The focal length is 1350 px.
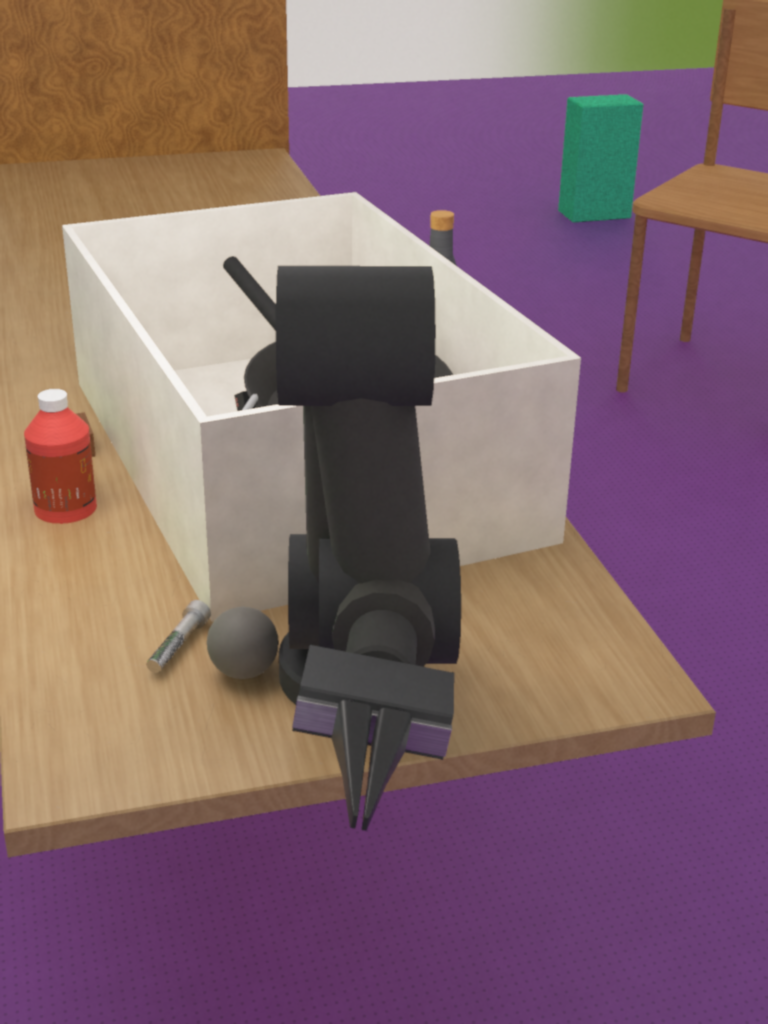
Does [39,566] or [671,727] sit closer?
[671,727]

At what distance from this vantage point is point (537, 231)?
4.271 metres

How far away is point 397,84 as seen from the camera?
5.990m

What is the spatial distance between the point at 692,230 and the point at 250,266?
2792 mm

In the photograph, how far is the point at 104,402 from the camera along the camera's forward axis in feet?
5.470

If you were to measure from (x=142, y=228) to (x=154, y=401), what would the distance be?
0.433 meters

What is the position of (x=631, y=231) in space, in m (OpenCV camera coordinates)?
(0.783, -0.887, 4.286)

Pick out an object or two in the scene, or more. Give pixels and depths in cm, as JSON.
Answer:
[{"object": "bottle", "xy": [59, 462], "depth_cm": 146.5}, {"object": "ball", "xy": [242, 642], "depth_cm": 122.4}]

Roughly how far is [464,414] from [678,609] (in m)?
1.219

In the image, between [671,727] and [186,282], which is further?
[186,282]

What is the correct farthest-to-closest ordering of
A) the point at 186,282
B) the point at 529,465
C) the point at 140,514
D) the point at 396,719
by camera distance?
the point at 186,282, the point at 140,514, the point at 529,465, the point at 396,719

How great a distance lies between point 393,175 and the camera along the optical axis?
477.8cm

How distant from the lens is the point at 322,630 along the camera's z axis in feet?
3.482

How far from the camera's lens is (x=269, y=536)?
1323mm

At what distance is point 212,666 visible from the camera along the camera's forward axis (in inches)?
50.39

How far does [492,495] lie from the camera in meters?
1.412

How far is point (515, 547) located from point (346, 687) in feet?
1.849

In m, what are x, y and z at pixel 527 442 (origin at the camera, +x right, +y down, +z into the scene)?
(0.148, -0.072, 1.397)
